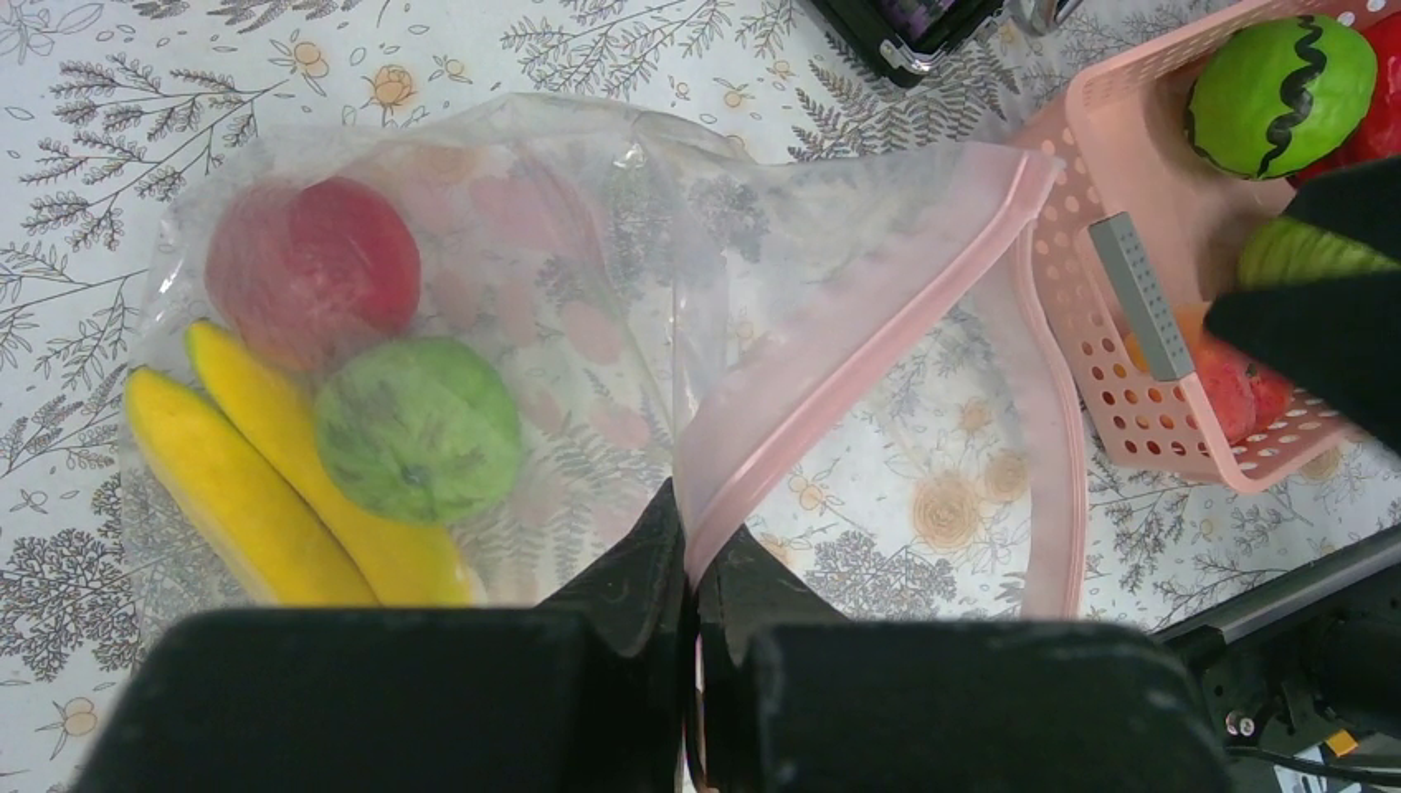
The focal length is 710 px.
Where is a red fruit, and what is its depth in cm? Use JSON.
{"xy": [313, 268], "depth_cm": 26.1}
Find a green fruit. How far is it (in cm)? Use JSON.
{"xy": [415, 408], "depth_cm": 24.6}
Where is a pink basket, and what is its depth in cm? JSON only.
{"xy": [1203, 240], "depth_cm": 42.4}
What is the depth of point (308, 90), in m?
0.320
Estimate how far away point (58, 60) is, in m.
0.299
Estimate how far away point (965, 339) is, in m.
0.388
